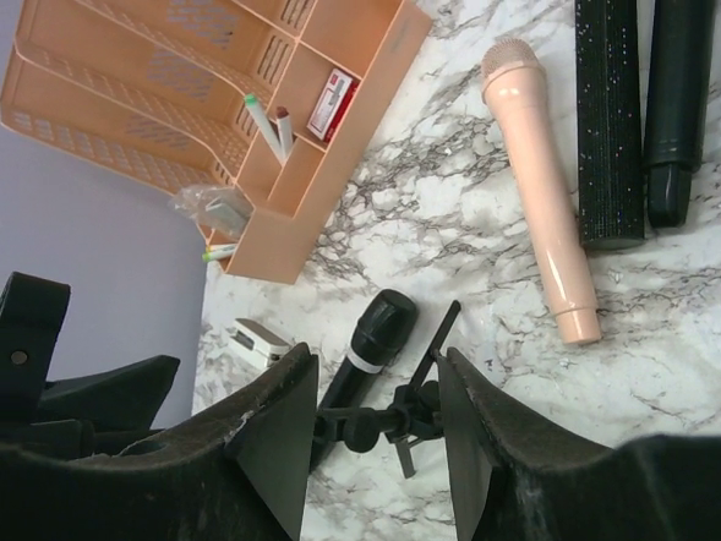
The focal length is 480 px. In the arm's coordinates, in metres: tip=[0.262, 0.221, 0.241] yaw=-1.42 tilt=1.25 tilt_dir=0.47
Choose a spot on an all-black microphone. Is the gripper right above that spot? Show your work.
All-black microphone: pixel (384, 327)
Where the gripper would land: (630, 386)
Gap right in the image ~ -0.179 m
Gap up in the image ~ 0.059 m
Image right, in the arm's axes = (cos(yaw), sin(yaw)) = (cos(-1.42), sin(-1.42)) = (0.150, -0.989)
Image up, in the arm's axes = (-sin(yaw), cos(yaw)) = (0.989, 0.150)
Move = gap right * image right + gap up * image up = -0.179 * (0.150, -0.989) + 0.059 * (0.989, 0.150) = (0.032, 0.186) m
New position = tip + move = (0.262, 0.221) + (0.032, 0.186) = (0.294, 0.407) m
Length of the move = sqrt(0.032**2 + 0.186**2) = 0.189 m
Lined up (within 0.02 m)? 0.189 >= 0.02, so no
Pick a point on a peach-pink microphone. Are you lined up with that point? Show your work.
Peach-pink microphone: pixel (512, 72)
Where the gripper would land: (630, 386)
Gap right in the image ~ -0.035 m
Gap up in the image ~ 0.224 m
Image right, in the arm's axes = (cos(yaw), sin(yaw)) = (cos(-1.42), sin(-1.42)) = (0.150, -0.989)
Image up, in the arm's axes = (-sin(yaw), cos(yaw)) = (0.989, 0.150)
Move = gap right * image right + gap up * image up = -0.035 * (0.150, -0.989) + 0.224 * (0.989, 0.150) = (0.216, 0.068) m
New position = tip + move = (0.262, 0.221) + (0.216, 0.068) = (0.478, 0.289) m
Length of the move = sqrt(0.216**2 + 0.068**2) = 0.226 m
Lined up (within 0.02 m)? 0.226 >= 0.02, so no
